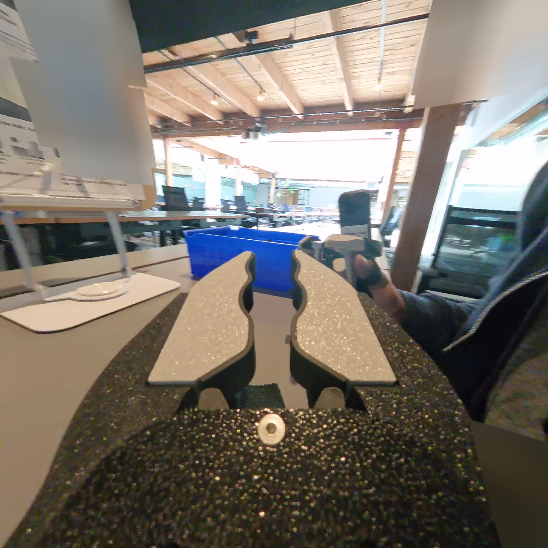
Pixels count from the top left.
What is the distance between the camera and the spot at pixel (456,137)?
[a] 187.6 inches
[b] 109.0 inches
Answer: a
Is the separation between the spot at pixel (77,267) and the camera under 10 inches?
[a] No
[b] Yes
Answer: a
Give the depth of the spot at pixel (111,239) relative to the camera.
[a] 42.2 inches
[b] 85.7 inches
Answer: b
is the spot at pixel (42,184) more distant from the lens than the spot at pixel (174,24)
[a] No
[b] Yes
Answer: a
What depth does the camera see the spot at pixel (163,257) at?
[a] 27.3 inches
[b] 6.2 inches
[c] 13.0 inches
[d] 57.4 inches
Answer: a
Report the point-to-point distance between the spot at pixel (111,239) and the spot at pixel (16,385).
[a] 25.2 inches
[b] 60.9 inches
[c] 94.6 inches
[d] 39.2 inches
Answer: c
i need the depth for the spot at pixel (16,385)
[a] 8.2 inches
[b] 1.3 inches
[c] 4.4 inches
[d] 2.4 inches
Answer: a
